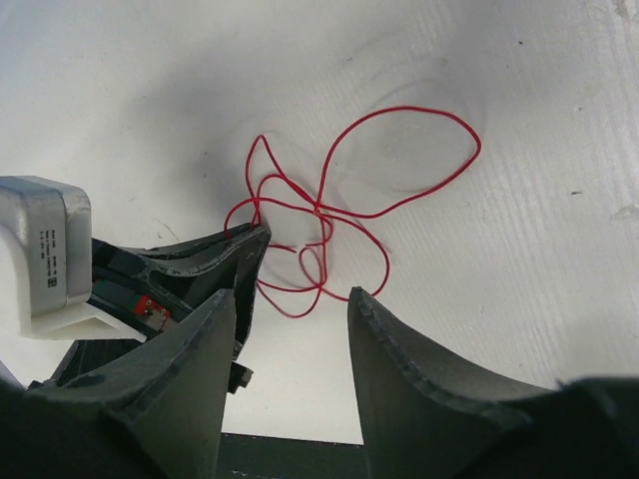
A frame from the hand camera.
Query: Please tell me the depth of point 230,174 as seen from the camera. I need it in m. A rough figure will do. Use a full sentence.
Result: From the lens, point 230,174 is about 0.28 m away.
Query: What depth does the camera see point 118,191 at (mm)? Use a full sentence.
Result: Measured from the camera, point 118,191 is 335 mm away.
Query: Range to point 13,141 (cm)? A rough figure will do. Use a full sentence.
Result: The distance from the camera to point 13,141 is 36 cm.
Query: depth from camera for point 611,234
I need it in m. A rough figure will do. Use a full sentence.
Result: From the viewpoint of this photo, point 611,234 is 0.21 m away.
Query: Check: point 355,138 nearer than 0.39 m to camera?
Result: yes
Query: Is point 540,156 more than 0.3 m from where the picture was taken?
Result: no
